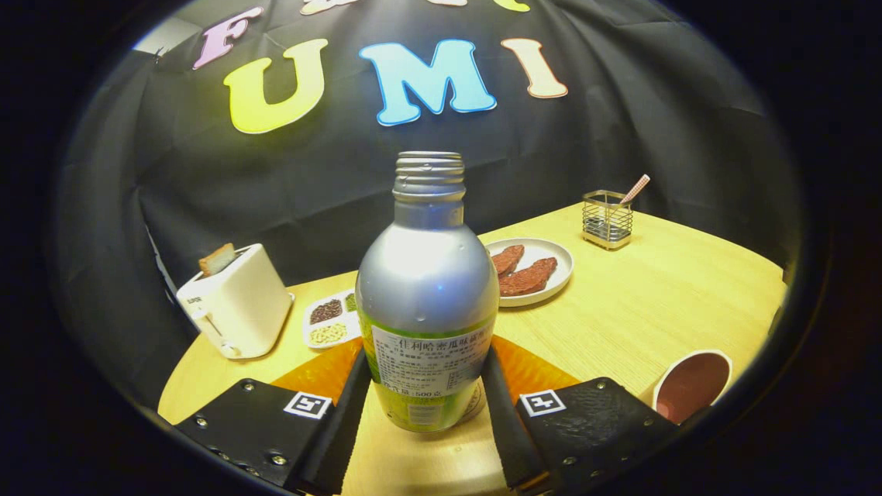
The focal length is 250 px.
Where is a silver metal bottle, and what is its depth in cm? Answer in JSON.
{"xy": [428, 289], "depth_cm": 8.5}
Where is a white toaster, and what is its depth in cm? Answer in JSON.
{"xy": [237, 312], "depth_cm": 26.4}
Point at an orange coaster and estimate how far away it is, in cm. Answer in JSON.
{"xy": [543, 374], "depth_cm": 8.8}
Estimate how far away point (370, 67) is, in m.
0.495
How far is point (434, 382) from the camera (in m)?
0.096
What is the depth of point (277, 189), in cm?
52.3
